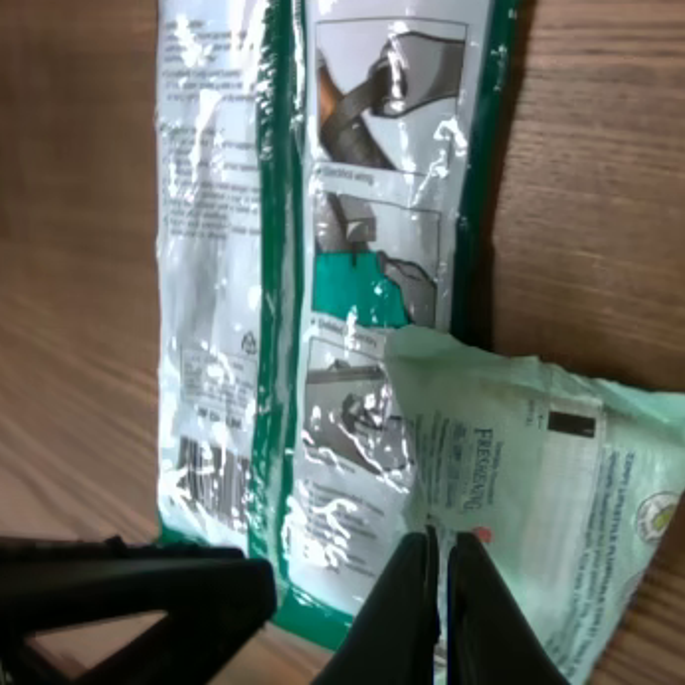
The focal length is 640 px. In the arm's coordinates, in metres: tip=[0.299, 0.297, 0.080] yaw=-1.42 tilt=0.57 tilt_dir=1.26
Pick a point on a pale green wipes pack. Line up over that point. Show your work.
Pale green wipes pack: pixel (559, 454)
Going straight down, the gripper lands at: (563, 450)
Offset right in the image ≈ -0.001 m
Offset up in the image ≈ -0.001 m
Image right, in the arm's axes = (cos(yaw), sin(yaw)) = (cos(-1.42), sin(-1.42)) = (0.150, -0.989)
Image up, in the arm's axes = (-sin(yaw), cos(yaw)) = (0.989, 0.150)
Move = offset right × image right + offset up × image up = -0.001 × (0.150, -0.989) + (-0.001) × (0.989, 0.150) = (-0.001, 0.001) m
New position = tip + move = (0.299, 0.297) + (-0.001, 0.001) = (0.298, 0.298) m
Length of the move = √((-0.001)² + 0.001²) = 0.001 m
Lined up to begin with (within 0.02 m)? 0.001 < 0.02, so yes
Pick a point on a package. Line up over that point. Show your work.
Package: pixel (389, 92)
Going straight down, the gripper lands at: (563, 450)
Offset right in the image ≈ -0.061 m
Offset up in the image ≈ 0.083 m
Image right, in the arm's axes = (cos(yaw), sin(yaw)) = (cos(-1.42), sin(-1.42)) = (0.150, -0.989)
Image up, in the arm's axes = (-sin(yaw), cos(yaw)) = (0.989, 0.150)
Move = offset right × image right + offset up × image up = -0.061 × (0.150, -0.989) + 0.083 × (0.989, 0.150) = (0.073, 0.073) m
New position = tip + move = (0.299, 0.297) + (0.073, 0.073) = (0.372, 0.370) m
Length of the move = √(0.073² + 0.073²) = 0.103 m
Lined up to begin with (within 0.02 m)? 0.103 ≥ 0.02, so no
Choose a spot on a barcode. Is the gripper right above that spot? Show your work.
Barcode: pixel (216, 470)
Going straight down, the gripper lands at: (563, 450)
Offset right in the image ≈ -0.140 m
Offset up in the image ≈ -0.044 m
Image right, in the arm's axes = (cos(yaw), sin(yaw)) = (cos(-1.42), sin(-1.42)) = (0.150, -0.989)
Image up, in the arm's axes = (-sin(yaw), cos(yaw)) = (0.989, 0.150)
Move = offset right × image right + offset up × image up = -0.140 × (0.150, -0.989) + (-0.044) × (0.989, 0.150) = (-0.065, 0.132) m
New position = tip + move = (0.299, 0.297) + (-0.065, 0.132) = (0.234, 0.429) m
Length of the move = √((-0.065)² + 0.132²) = 0.147 m
Lined up (within 0.02 m)? 0.147 ≥ 0.02, so no
